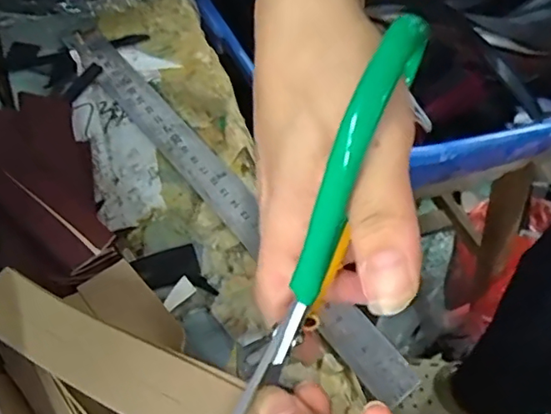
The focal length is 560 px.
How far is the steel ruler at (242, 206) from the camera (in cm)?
33.0
